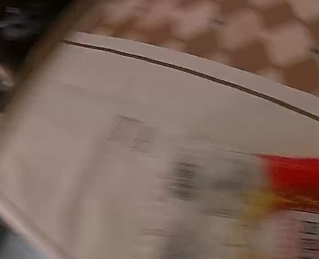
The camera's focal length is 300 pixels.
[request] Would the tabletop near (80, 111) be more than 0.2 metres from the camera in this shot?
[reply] yep
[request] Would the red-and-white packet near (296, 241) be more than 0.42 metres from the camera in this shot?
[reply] nope
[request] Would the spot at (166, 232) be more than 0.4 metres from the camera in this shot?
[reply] nope
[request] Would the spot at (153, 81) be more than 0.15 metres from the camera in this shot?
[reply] yep
